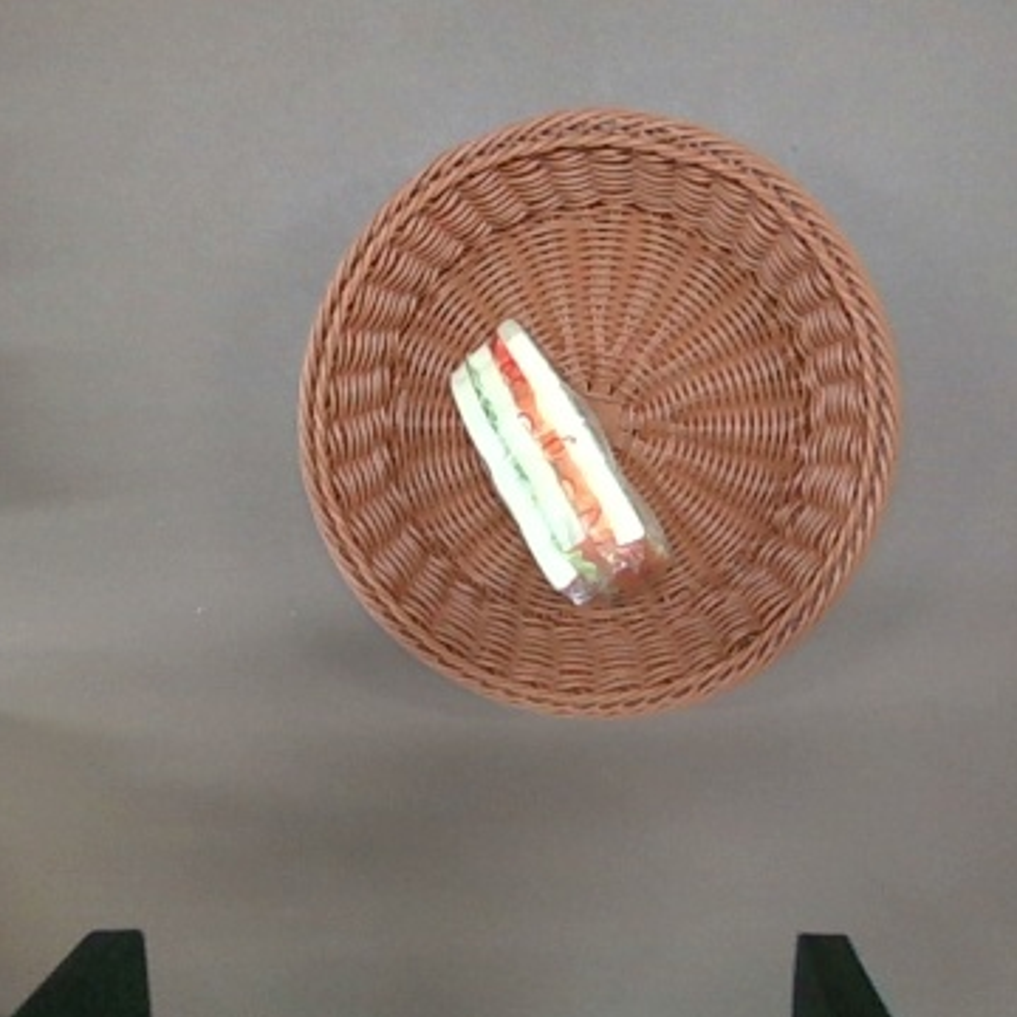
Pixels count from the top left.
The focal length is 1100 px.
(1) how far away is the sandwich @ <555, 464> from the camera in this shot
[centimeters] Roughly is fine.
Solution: 50 cm or so.
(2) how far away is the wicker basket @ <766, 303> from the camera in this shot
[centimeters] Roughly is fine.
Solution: 56 cm or so.
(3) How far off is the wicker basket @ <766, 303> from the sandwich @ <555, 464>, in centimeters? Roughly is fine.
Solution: My estimate is 15 cm.
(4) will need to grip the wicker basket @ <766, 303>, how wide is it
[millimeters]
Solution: 290 mm wide.
